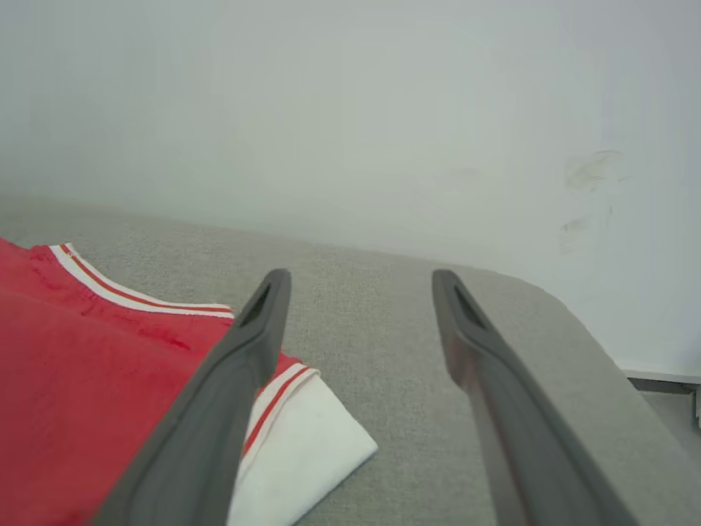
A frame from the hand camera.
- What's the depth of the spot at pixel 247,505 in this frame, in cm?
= 16.8
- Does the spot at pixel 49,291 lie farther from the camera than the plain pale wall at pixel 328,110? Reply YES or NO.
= NO.
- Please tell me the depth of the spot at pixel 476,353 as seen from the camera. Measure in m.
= 0.078
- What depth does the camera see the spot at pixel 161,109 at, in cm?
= 47.9
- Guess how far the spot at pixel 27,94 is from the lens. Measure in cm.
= 46.7
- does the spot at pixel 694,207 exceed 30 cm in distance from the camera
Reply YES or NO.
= YES.
